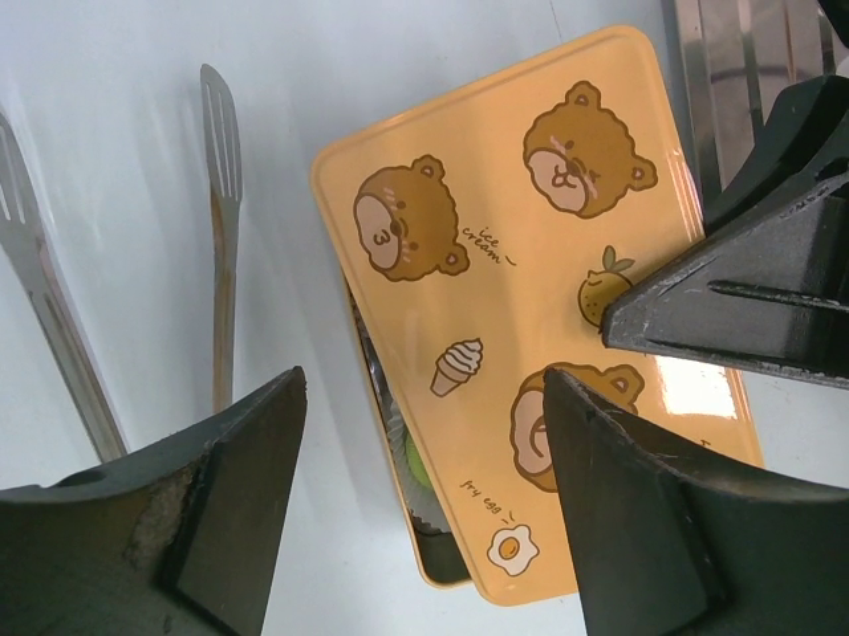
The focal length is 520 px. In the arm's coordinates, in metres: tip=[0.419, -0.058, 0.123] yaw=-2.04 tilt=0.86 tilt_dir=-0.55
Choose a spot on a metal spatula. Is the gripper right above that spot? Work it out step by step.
Metal spatula: at (219, 109)
Going straight down, the gripper lands at: (413, 367)
Offset right in the image ≈ -0.086 m
Offset up in the image ≈ 0.116 m
Image right, in the arm's axes = (cos(yaw), sin(yaw)) = (cos(-2.04), sin(-2.04)) = (-0.452, -0.892)
Image up, in the arm's axes = (-sin(yaw), cos(yaw)) = (0.892, -0.452)
Move = offset right · image right + offset up · image up = -0.086 · (-0.452, -0.892) + 0.116 · (0.892, -0.452) = (0.142, 0.024) m
Target = tip + move = (0.419, -0.058) + (0.142, 0.024) = (0.561, -0.034) m
Length of the move = √(0.142² + 0.024²) = 0.144 m
Lined up (within 0.02 m)? 0.144 ≥ 0.02, so no
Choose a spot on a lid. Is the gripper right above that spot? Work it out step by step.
Lid: at (496, 211)
Going straight down, the gripper lands at: (413, 367)
Offset right in the image ≈ 0.028 m
Offset up in the image ≈ 0.055 m
Image right, in the arm's axes = (cos(yaw), sin(yaw)) = (cos(-2.04), sin(-2.04)) = (-0.452, -0.892)
Image up, in the arm's axes = (-sin(yaw), cos(yaw)) = (0.892, -0.452)
Move = offset right · image right + offset up · image up = 0.028 · (-0.452, -0.892) + 0.055 · (0.892, -0.452) = (0.036, -0.050) m
Target = tip + move = (0.419, -0.058) + (0.036, -0.050) = (0.455, -0.108) m
Length of the move = √(0.036² + (-0.050)²) = 0.062 m
Lined up (within 0.02 m)? 0.062 ≥ 0.02, so no
